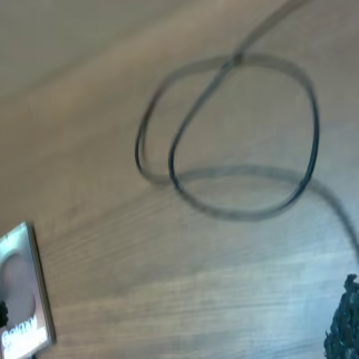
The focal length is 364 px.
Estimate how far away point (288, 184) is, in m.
0.349
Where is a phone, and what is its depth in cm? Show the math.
Position in the image: (21, 293)
Edges: (12, 230), (29, 357)
Apparent span = sqrt((29 - 12)^2 + (357 - 230)^2) = 128 px
True span: about 16.4 cm
Distance from the camera = focal length * true span / apparent span = 364 * 16.4 / 128 = 46.6 cm
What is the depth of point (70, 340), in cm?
39.8
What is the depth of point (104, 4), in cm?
50.9
